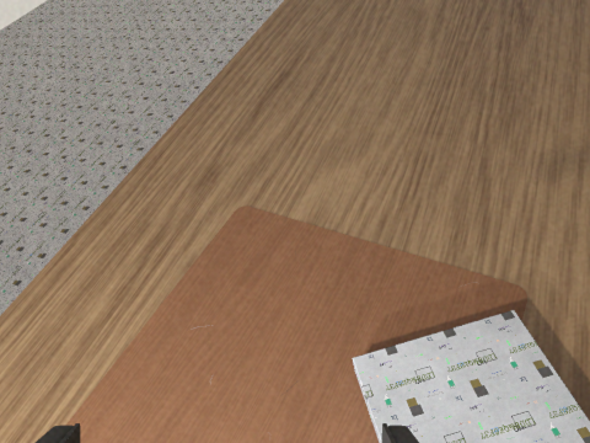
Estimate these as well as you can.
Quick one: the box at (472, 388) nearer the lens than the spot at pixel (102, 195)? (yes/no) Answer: Yes.
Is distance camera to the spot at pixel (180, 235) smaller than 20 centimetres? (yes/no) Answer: No.
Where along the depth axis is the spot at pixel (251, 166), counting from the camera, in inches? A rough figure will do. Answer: 24 inches.
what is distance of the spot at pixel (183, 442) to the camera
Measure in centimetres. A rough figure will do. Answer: 37 centimetres.
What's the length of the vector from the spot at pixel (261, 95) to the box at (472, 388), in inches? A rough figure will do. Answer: 22 inches.
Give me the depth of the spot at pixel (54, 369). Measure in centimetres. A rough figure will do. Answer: 44 centimetres.
